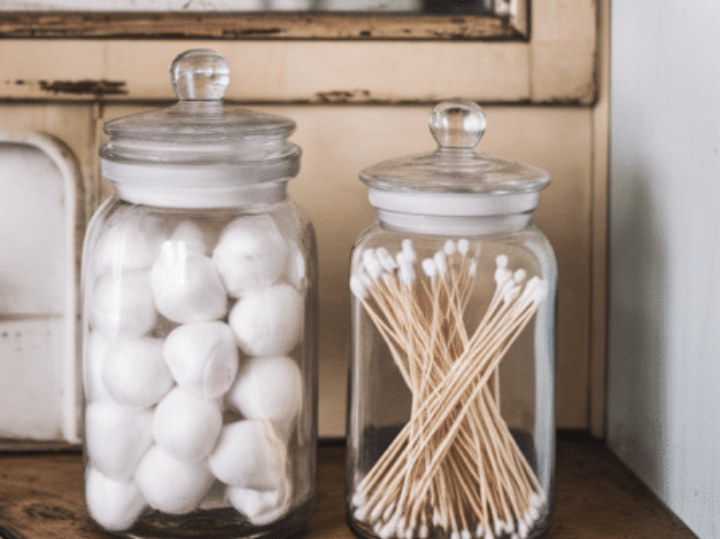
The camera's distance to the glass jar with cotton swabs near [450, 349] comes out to 0.567 metres.
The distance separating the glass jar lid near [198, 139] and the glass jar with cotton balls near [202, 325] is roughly 0.075 metres.
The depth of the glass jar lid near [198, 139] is 0.559 metres.
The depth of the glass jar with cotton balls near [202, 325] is 0.547 metres.
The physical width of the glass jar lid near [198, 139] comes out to 0.080 metres.
